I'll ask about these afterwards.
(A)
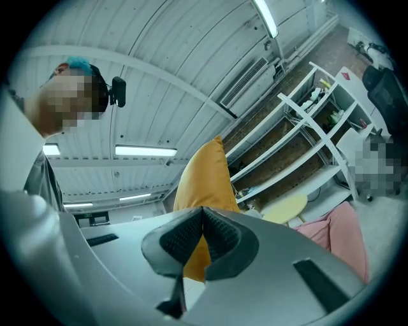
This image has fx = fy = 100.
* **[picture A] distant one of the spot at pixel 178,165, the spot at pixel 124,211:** spot at pixel 124,211
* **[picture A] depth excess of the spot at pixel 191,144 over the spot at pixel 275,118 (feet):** 4.7
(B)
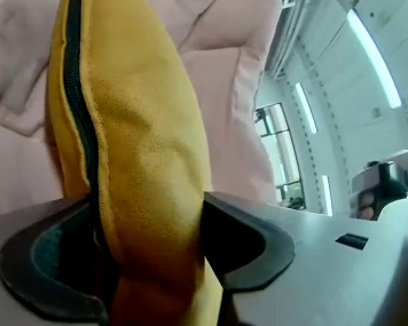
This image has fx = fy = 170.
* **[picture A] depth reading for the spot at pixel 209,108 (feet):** 6.8
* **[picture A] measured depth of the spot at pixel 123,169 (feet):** 7.5
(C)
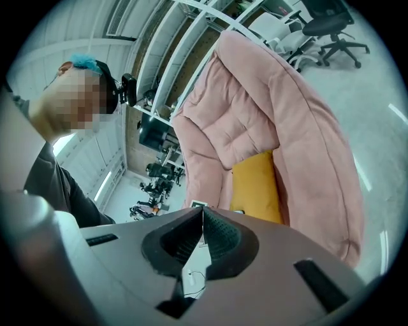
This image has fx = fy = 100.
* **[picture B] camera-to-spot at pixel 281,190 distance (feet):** 21.1
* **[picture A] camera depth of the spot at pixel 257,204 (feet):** 5.6
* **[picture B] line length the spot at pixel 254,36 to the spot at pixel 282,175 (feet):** 21.3
